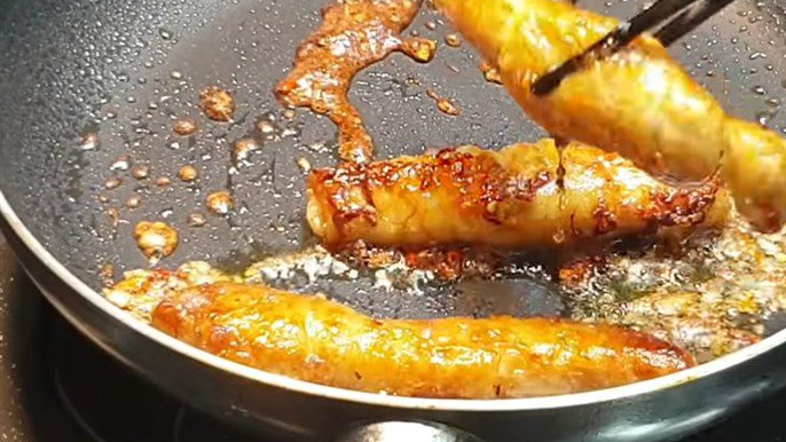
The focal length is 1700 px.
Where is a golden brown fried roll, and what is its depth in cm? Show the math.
Pixel: (409, 346)
Opposite edges: (152, 318), (689, 364)
Apparent size = sqrt((689 - 152)^2 + (364 - 318)^2) = 539 px
Real size ≈ 13.5 cm
Depth = focal length * real size / apparent size = 1700 * 13.5 / 539 = 42.6 cm
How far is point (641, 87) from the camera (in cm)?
42.1
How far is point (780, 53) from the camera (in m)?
0.543
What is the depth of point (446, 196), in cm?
48.1
